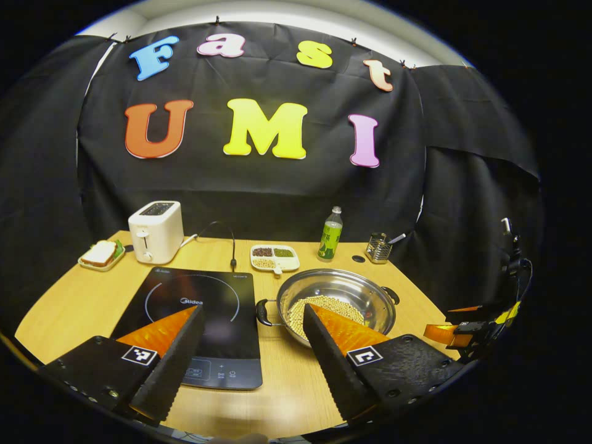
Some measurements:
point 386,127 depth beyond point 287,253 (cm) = 14
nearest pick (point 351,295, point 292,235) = point 351,295
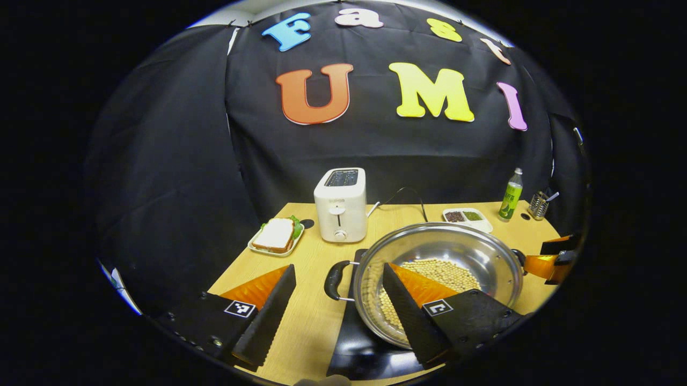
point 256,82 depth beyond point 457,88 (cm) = 8
